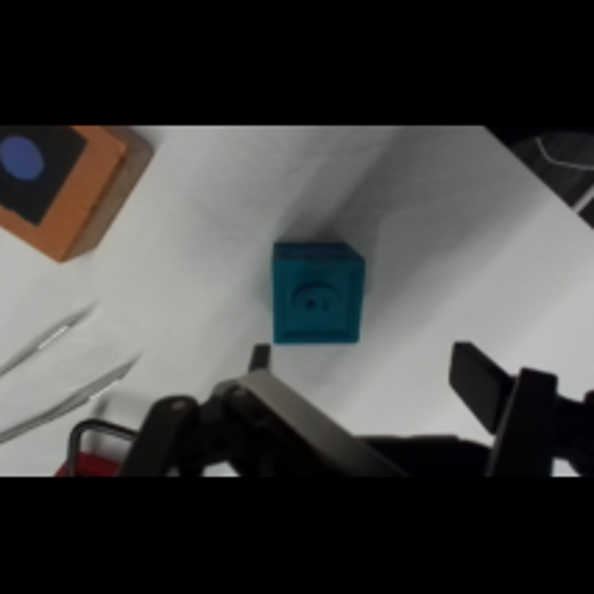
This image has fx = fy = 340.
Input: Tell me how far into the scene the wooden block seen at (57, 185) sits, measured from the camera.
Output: ~19.2 centimetres.
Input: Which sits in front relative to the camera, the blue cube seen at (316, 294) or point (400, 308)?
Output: The blue cube seen at (316, 294).
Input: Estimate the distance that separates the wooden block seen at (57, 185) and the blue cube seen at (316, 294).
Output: ~16.1 centimetres.
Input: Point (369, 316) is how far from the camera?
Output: ~27.1 centimetres.
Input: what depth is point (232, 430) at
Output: ~10.1 centimetres.
